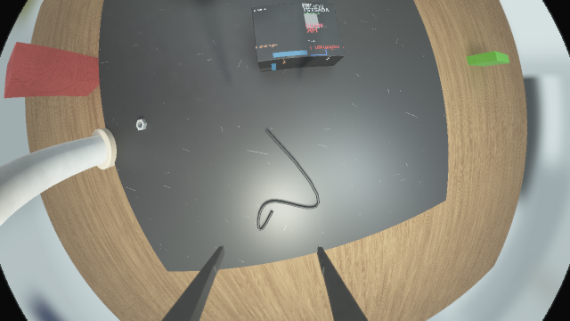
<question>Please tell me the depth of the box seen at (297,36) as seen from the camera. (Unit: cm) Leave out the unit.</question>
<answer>21.5</answer>
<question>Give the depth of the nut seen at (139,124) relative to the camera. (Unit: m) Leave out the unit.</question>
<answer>0.278</answer>
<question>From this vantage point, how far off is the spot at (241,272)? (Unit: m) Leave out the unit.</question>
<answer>1.446</answer>
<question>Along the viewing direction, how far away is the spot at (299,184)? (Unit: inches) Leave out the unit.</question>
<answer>12.6</answer>
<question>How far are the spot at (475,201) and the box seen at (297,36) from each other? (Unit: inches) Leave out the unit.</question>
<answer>108.8</answer>
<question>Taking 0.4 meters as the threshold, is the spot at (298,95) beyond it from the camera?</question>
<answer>No</answer>
